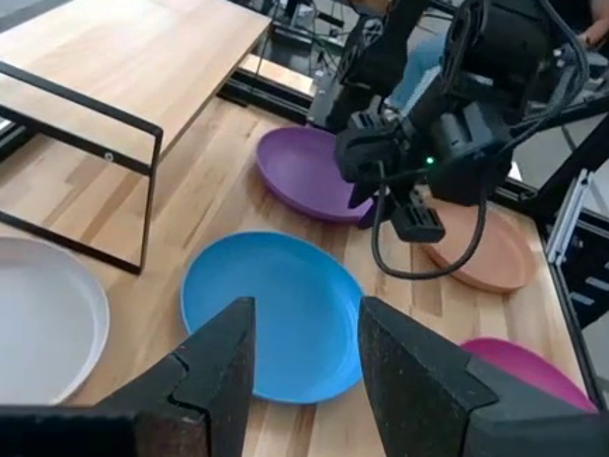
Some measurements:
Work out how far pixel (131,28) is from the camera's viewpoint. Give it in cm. 49.7 centimetres
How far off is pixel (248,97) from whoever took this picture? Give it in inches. 30.0 inches
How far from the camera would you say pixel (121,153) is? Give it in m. 0.348 metres
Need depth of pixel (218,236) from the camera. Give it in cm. 52.6 centimetres
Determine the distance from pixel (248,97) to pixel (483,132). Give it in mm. 471 millimetres
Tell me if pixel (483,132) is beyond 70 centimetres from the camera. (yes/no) No
